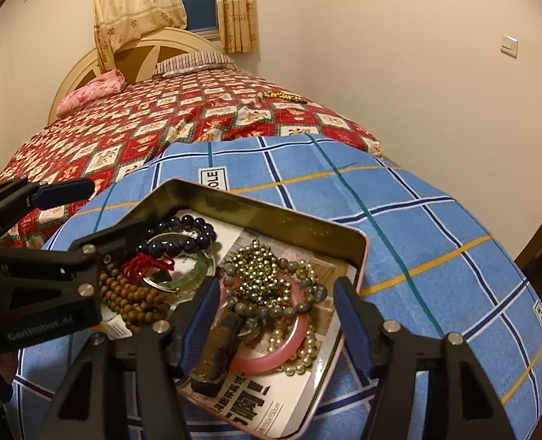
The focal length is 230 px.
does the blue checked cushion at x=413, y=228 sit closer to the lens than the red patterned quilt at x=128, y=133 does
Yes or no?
Yes
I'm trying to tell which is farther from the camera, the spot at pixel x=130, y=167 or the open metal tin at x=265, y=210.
The spot at pixel x=130, y=167
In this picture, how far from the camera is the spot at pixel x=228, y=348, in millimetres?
122 millimetres
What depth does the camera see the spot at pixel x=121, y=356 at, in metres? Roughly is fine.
0.06 metres
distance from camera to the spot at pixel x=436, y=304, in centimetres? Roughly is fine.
15 centimetres
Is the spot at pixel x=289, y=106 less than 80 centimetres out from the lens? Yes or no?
Yes
